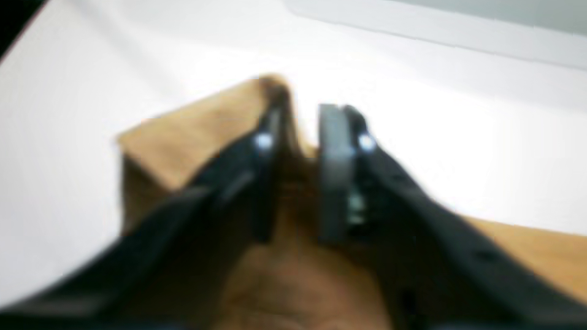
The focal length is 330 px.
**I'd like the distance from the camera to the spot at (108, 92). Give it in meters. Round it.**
0.35

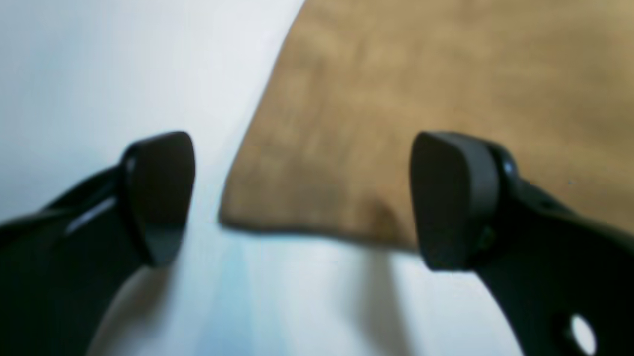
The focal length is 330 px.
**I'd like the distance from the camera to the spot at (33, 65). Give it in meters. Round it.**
0.17

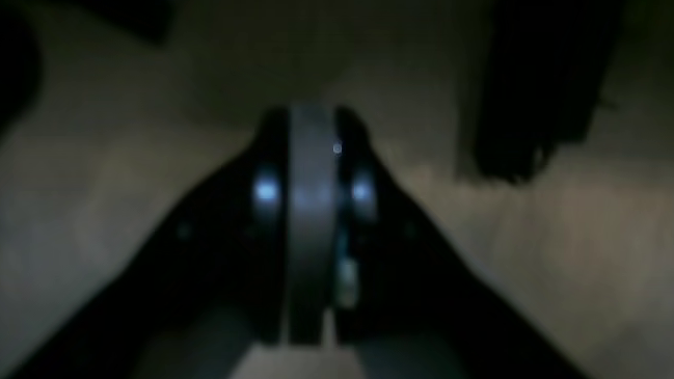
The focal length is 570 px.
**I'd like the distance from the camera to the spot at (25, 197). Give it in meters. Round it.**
0.84

